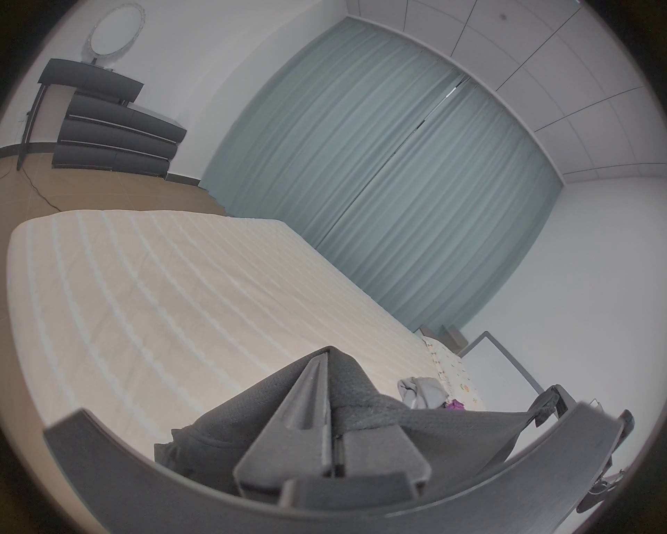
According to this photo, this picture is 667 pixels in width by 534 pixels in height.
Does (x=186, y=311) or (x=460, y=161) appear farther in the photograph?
(x=460, y=161)

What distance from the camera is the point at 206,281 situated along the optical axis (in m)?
0.41

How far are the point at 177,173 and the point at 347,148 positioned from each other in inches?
70.76

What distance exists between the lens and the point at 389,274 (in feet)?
5.26

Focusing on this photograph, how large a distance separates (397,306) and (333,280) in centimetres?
89.5

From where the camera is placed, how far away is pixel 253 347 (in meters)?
0.36

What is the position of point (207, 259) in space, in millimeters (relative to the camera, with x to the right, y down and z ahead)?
(-375, -22, 473)

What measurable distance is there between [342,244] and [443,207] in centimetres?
96.8

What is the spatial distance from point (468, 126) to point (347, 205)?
144.8 centimetres

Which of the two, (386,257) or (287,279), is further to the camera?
(386,257)

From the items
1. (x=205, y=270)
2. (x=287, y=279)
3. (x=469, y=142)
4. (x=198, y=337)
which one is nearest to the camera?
(x=198, y=337)

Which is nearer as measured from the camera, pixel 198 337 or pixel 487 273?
pixel 198 337

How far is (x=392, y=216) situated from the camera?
149.1 centimetres

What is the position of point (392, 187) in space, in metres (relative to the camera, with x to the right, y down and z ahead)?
(0.510, -0.685, 1.437)

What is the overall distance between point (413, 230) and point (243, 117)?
84.81 inches

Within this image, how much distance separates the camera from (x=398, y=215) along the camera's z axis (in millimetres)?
1479

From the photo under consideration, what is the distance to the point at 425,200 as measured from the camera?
1.41 m

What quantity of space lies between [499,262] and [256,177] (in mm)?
2590

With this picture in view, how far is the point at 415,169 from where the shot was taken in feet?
4.49

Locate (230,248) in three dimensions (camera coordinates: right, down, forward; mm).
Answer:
(-374, -68, 601)

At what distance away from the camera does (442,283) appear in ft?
5.05

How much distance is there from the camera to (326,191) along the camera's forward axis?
1538 millimetres

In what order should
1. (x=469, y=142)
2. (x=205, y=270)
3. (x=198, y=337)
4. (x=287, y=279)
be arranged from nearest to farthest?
1. (x=198, y=337)
2. (x=205, y=270)
3. (x=287, y=279)
4. (x=469, y=142)
